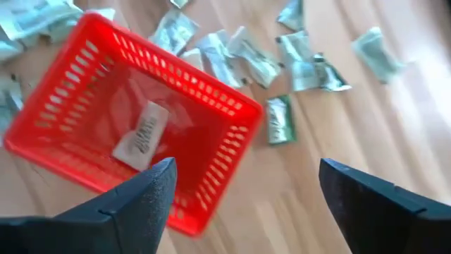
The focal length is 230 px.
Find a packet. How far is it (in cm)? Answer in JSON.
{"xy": [177, 28], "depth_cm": 22.7}
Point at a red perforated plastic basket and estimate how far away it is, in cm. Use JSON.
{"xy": [111, 73], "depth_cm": 21.5}
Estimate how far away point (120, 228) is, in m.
0.062
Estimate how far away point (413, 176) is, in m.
0.263
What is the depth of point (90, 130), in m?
0.211
